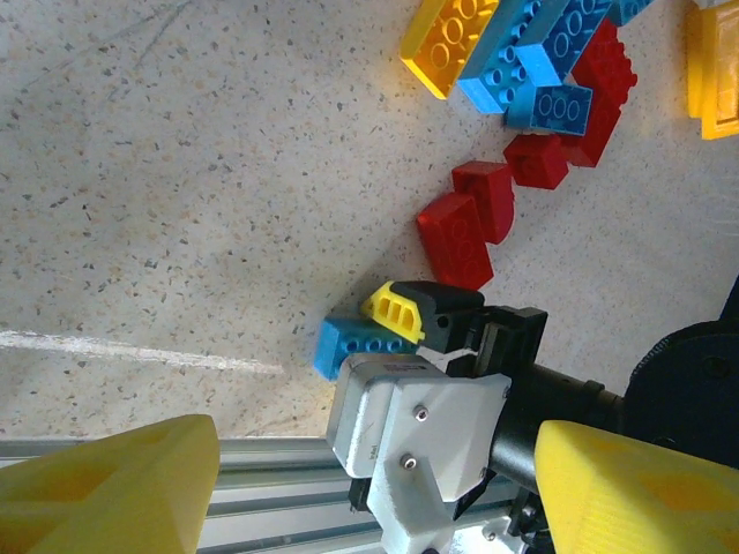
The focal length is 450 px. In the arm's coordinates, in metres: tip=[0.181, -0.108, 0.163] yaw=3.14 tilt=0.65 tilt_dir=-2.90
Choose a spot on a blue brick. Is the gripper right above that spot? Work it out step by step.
Blue brick: pixel (558, 35)
Where the gripper would land: (184, 264)
Error right in the image ~ 0.207 m
Error up in the image ~ 0.110 m
Image right, in the arm's axes = (cos(yaw), sin(yaw)) = (cos(3.14), sin(3.14)) = (-1.000, 0.002)
Image up, in the arm's axes = (-sin(yaw), cos(yaw)) = (-0.002, -1.000)
Move = error right * image right + error up * image up = 0.207 * (-1.000, 0.002) + 0.110 * (-0.002, -1.000) = (-0.207, -0.110) m
Goal = tip + move = (0.181, -0.108) + (-0.207, -0.110) = (-0.026, -0.218) m
Distance to move = sqrt((-0.207)**2 + (-0.110)**2) = 0.234 m
Lined up (within 0.02 m)? 0.234 >= 0.02, so no
